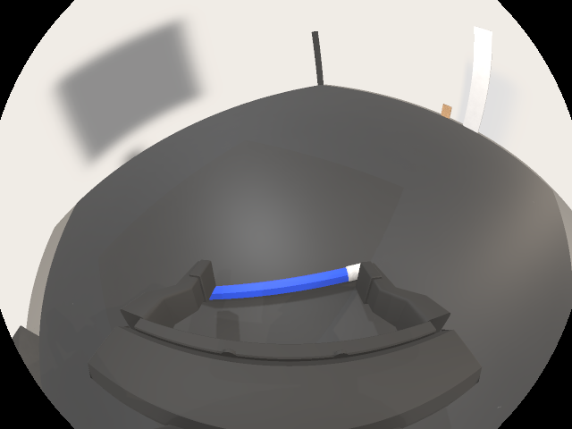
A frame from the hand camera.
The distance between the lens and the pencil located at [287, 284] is 10.8 centimetres.
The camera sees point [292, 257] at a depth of 13.1 centimetres.
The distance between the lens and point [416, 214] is 13.9 centimetres.
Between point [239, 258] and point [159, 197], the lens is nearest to point [239, 258].
